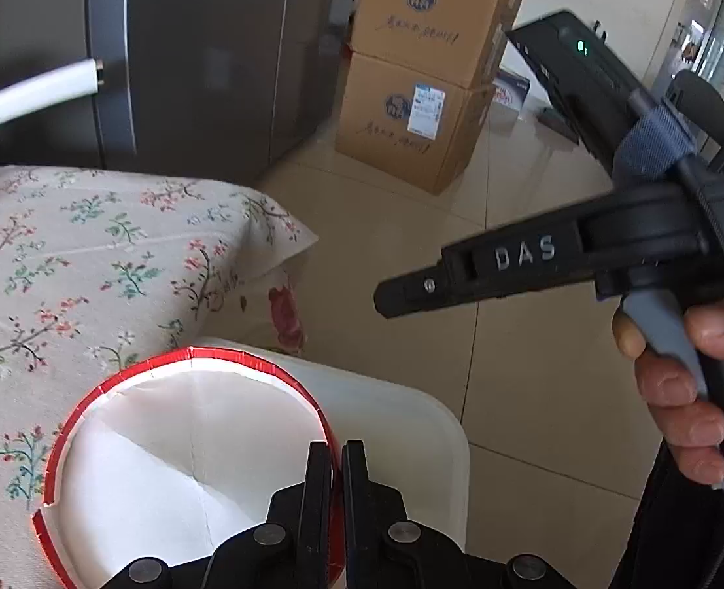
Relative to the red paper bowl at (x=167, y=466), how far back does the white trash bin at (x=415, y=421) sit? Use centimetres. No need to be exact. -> Estimated 16 centimetres.
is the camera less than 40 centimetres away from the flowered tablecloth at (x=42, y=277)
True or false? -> True.
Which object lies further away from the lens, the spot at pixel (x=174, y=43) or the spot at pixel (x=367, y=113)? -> The spot at pixel (x=367, y=113) is the farther one.
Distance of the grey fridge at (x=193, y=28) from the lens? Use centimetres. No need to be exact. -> Its depth is about 43 centimetres.
